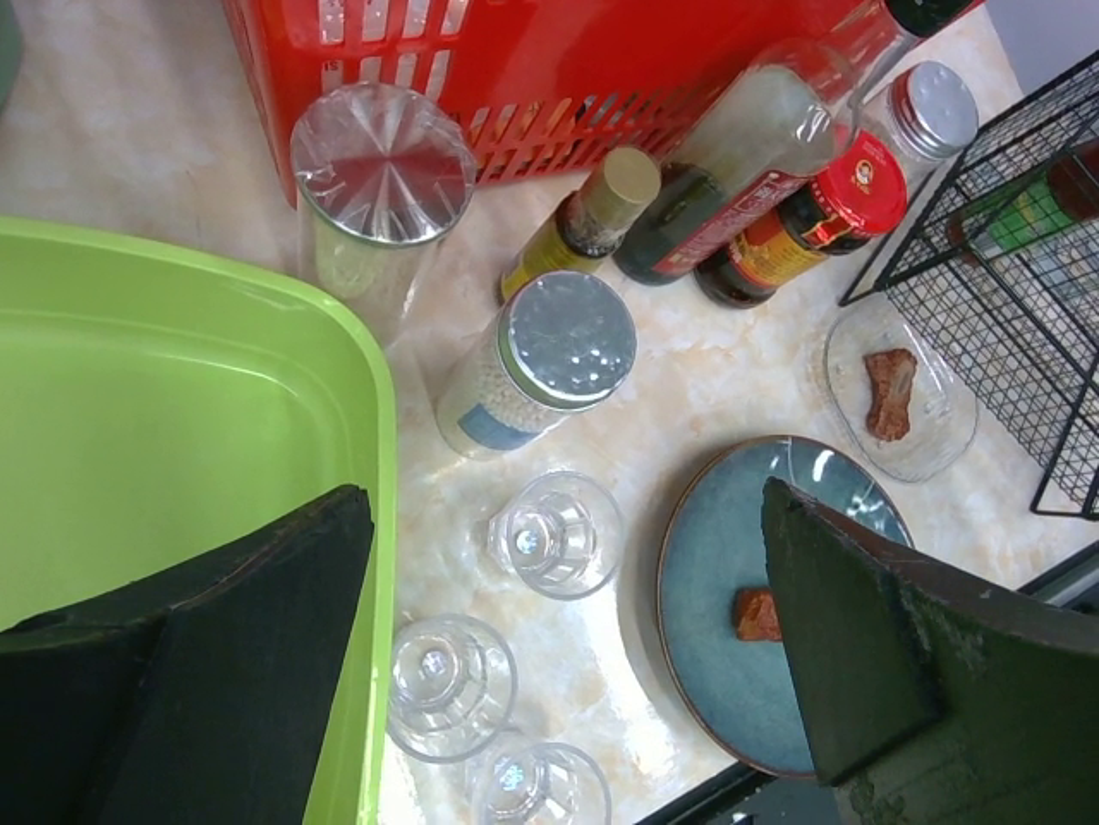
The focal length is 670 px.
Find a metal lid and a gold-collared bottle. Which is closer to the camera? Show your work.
Metal lid: at (383, 164), depth ≈ 25.4 cm
Gold-collared bottle: at (593, 219), depth ≈ 31.2 cm
Compare the depths: 25.4 < 31.2
Closer to the camera: metal lid
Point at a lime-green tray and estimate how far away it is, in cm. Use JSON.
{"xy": [189, 394], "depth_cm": 34.8}
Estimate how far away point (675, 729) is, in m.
0.408
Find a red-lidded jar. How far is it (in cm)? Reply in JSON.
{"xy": [852, 205], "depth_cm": 36.5}
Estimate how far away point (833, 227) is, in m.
0.372
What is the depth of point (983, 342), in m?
0.572
